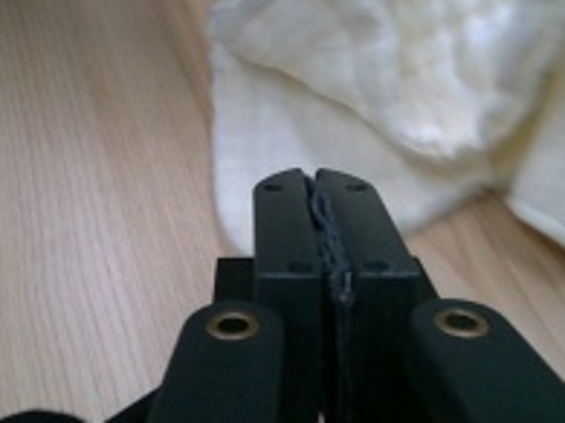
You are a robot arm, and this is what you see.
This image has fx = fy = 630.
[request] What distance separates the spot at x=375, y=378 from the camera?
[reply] Approximately 7.3 cm.
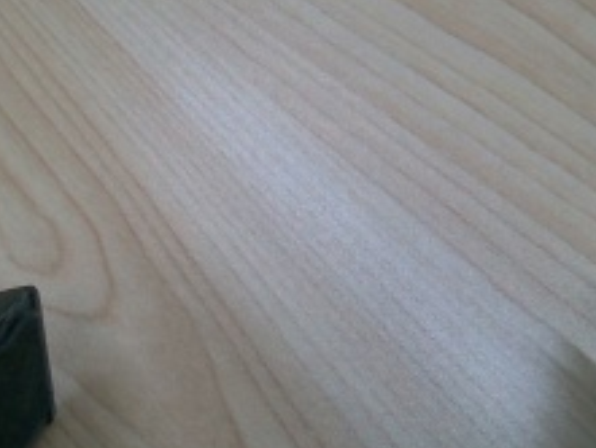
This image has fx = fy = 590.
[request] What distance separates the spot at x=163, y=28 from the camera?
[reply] Approximately 13.7 cm.
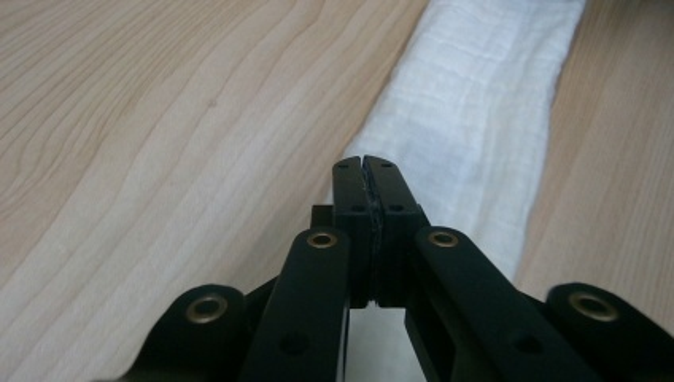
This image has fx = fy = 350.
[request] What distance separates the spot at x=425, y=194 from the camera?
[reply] Approximately 14.7 cm.
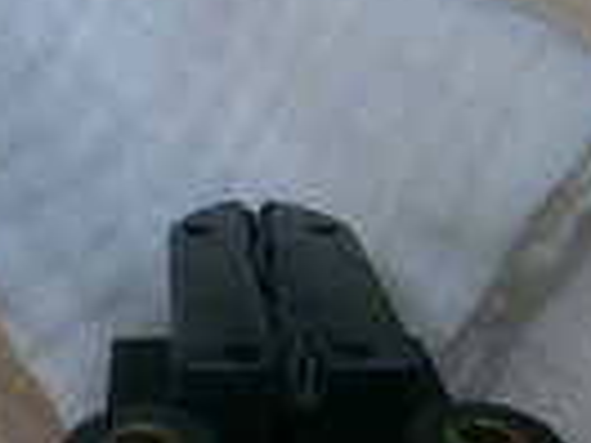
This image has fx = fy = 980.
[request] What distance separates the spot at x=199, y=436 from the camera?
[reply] Approximately 6.9 cm.
